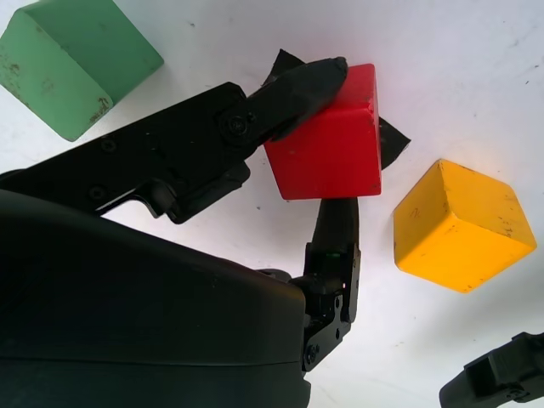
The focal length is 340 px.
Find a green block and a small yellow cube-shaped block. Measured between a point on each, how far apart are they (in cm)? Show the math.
Green block: pixel (74, 55), depth ≈ 14.0 cm
Small yellow cube-shaped block: pixel (461, 225), depth ≈ 15.9 cm
Difference across the image ≈ 18.9 cm
Depth difference = 15.9 − 14.0 = 1.9 cm
Total distance = √(difference across the image² + depth difference²) = √(18.9² + 1.9²) = 19.0 cm
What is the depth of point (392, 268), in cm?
26.6
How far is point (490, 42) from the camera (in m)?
0.14
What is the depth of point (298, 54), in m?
0.17
